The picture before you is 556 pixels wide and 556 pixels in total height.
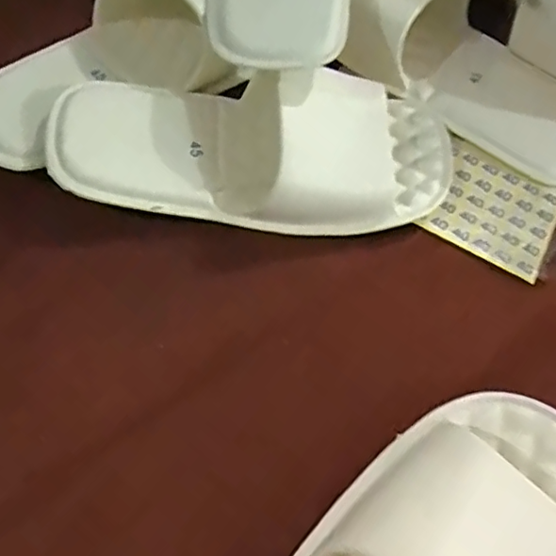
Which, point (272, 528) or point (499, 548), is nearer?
point (499, 548)

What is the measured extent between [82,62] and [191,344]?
0.18 metres

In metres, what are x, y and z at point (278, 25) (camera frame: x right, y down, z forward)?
(0.000, -0.137, 0.313)

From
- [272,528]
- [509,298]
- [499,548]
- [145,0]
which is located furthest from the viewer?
[145,0]

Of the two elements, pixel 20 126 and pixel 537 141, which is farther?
pixel 537 141

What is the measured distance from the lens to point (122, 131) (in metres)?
0.31

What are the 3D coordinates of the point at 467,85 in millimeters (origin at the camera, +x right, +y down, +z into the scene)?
(126, -128, 382)

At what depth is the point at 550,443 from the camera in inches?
11.03

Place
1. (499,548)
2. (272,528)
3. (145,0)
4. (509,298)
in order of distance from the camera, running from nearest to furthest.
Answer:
(499,548)
(272,528)
(509,298)
(145,0)

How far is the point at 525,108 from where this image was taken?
0.39 m

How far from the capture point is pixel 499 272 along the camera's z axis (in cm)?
34.1

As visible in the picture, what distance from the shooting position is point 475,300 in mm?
334

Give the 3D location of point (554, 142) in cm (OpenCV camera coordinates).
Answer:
(18.3, -8.9, 38.0)

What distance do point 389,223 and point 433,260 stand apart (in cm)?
3.5

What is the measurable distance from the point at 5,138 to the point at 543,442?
32.3cm

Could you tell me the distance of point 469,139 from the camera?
0.38 metres

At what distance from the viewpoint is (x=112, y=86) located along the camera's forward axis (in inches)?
13.00

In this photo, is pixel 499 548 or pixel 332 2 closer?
pixel 499 548

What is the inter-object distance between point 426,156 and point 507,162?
0.06 m

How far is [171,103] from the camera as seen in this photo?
1.097 ft

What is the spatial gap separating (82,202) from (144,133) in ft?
0.17

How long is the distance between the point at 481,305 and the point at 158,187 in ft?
0.64

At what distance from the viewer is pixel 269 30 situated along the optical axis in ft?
1.02
